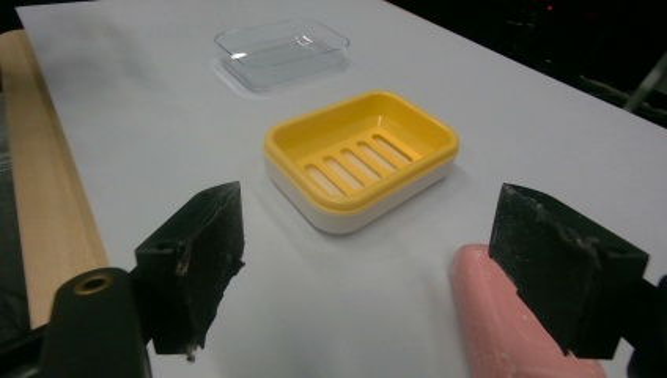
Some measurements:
nearer of pixel (375, 169) and the soap bar seen at (504, 323): soap bar seen at (504, 323)
